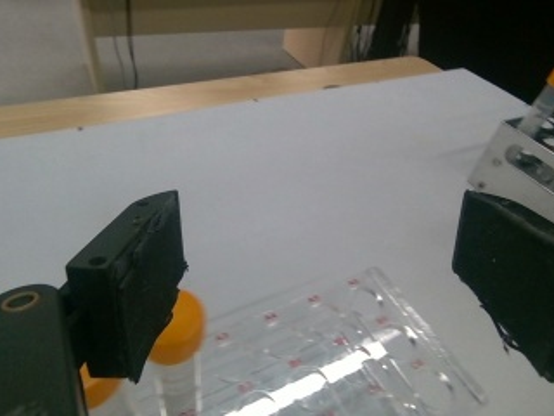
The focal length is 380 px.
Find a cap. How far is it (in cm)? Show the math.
Position in the image: (177, 344)
Opposite edges: (167, 364), (198, 300)
Apparent size = √((198 − 167)² + (364 − 300)²) = 71 px
Physical size ≈ 2.2 cm
Depth = focal length × physical size ÷ apparent size = 380 × 2.2 ÷ 71 = 11.8 cm
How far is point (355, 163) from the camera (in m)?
0.395
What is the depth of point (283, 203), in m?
0.337
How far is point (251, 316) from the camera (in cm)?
25.2
